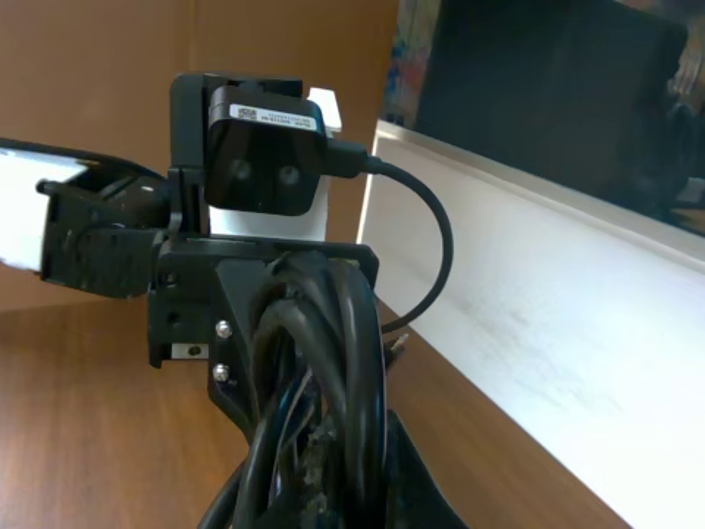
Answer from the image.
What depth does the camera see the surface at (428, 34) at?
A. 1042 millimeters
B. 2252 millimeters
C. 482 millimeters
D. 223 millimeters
A.
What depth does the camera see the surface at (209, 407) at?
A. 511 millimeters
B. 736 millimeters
B.
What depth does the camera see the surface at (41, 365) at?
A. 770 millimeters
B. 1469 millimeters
A.
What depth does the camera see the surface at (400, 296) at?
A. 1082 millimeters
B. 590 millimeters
A.
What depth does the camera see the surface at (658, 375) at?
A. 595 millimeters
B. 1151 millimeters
A.
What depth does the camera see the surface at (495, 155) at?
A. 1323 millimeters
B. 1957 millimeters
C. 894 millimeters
C.
